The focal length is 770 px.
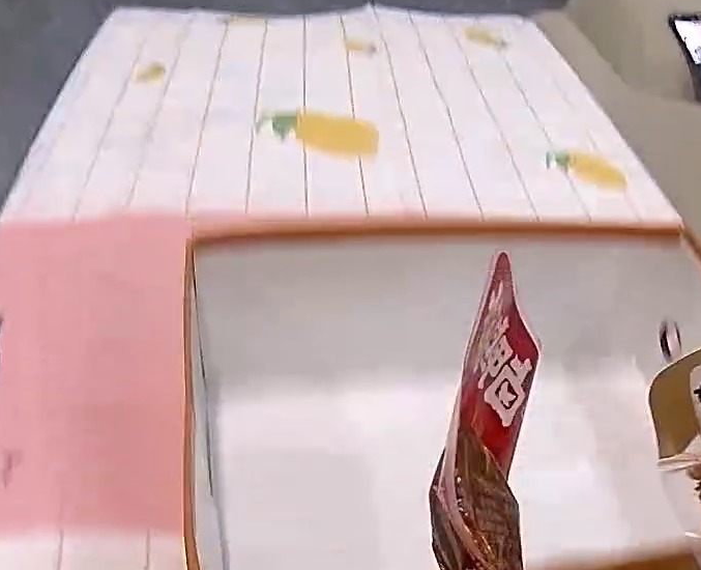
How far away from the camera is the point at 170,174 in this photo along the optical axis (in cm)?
65.4

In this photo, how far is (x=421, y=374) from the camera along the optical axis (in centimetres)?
48.5

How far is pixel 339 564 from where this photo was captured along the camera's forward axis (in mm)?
377

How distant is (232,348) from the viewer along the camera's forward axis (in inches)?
17.86

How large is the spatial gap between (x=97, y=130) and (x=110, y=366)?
32.4 cm

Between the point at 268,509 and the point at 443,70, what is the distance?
600mm

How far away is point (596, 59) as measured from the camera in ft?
3.251

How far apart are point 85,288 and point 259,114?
0.931ft

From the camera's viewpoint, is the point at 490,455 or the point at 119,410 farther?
the point at 119,410

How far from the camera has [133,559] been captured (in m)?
0.376

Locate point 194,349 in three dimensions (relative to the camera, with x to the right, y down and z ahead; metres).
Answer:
(-0.078, 0.030, 0.379)

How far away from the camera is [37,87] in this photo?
1.694m

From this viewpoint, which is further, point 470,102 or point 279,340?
point 470,102

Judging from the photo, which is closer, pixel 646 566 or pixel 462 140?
pixel 646 566

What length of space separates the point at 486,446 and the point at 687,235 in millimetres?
345

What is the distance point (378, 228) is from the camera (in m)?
0.416

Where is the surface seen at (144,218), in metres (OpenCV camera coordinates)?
(-0.165, -0.057, 0.605)

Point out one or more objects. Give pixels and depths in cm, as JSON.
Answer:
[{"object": "red snack pack", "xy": [487, 451], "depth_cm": 14.8}]
